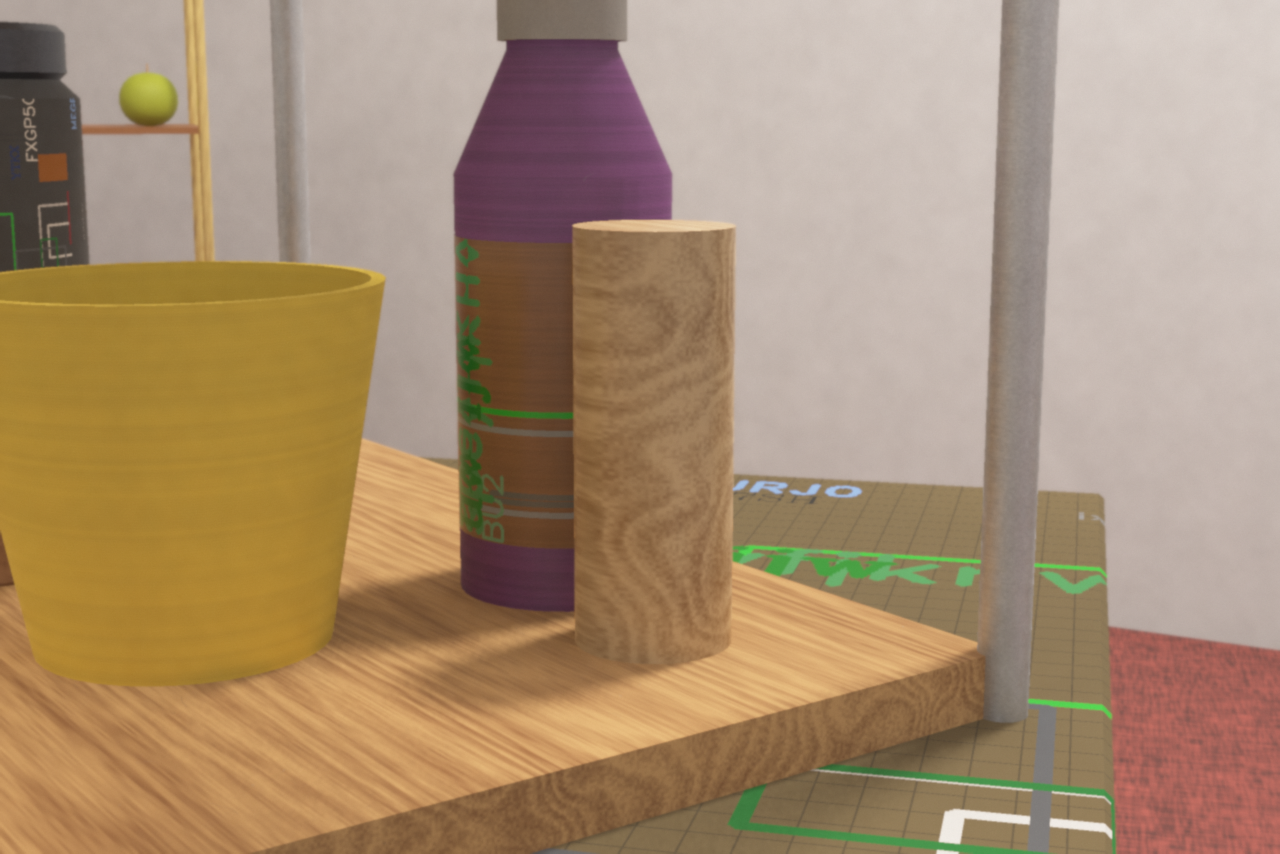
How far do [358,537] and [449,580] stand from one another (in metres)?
0.051

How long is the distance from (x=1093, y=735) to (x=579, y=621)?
0.110 metres

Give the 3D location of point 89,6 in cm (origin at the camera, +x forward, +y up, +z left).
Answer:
(333.7, 79.7, 104.4)

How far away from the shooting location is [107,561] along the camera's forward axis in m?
0.344

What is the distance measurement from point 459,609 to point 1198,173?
2212mm

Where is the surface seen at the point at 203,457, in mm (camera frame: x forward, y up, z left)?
(339, -6, 84)

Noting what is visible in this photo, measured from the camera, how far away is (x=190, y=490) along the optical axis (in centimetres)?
34.0

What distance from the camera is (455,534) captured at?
1.560 ft

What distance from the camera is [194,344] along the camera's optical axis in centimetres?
33.1

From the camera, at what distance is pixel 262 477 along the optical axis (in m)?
0.346

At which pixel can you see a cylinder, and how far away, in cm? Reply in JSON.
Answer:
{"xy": [653, 438], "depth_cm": 35.8}

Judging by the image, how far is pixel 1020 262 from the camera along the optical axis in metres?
0.355

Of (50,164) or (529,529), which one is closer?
(529,529)

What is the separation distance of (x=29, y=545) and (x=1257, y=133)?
2284mm

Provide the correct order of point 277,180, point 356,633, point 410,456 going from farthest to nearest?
point 277,180, point 410,456, point 356,633

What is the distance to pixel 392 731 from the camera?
12.93 inches

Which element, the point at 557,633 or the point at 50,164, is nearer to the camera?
the point at 557,633

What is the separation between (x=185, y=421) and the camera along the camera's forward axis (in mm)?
335
